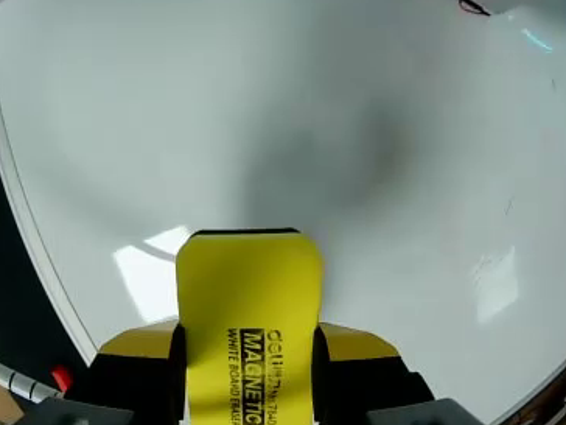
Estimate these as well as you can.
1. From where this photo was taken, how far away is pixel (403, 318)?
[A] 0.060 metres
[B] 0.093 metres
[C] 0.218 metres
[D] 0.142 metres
[C]
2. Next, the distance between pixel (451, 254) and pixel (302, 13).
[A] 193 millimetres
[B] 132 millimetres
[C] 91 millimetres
[A]
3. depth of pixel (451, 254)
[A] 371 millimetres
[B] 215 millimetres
[B]
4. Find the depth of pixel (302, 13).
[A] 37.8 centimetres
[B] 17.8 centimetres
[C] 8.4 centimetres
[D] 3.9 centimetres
[B]
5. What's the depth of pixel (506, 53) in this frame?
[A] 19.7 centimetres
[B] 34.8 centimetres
[A]
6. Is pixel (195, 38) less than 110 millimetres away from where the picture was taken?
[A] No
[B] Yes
[A]
